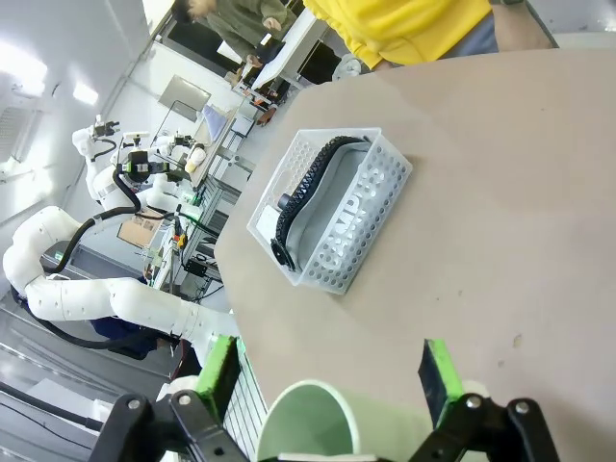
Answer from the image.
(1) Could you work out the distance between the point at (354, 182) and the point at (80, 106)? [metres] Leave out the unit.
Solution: 4.07
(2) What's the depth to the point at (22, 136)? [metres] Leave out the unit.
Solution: 2.10
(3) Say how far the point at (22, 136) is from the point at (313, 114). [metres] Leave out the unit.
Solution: 2.76
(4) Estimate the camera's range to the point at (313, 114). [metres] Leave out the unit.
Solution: 0.84
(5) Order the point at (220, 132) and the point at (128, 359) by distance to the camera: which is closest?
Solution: point at (220, 132)
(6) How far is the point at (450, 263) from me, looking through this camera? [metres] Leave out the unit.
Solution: 0.32
